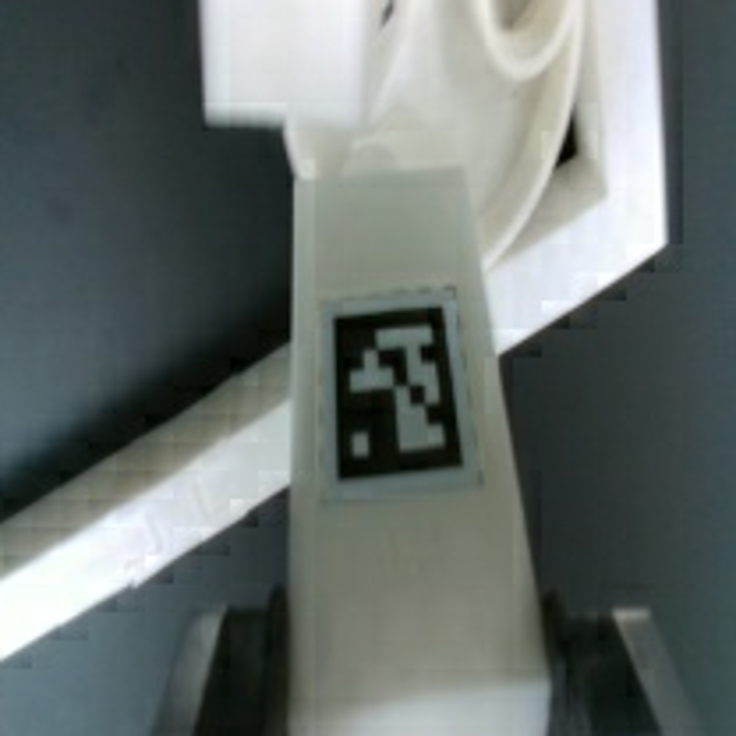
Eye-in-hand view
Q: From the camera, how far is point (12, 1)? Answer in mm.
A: 200mm
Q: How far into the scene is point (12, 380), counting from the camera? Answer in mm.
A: 239mm
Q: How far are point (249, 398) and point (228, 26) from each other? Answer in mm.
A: 122mm
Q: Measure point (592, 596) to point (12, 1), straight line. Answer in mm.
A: 293mm
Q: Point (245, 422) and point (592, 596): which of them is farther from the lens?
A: Point (592, 596)
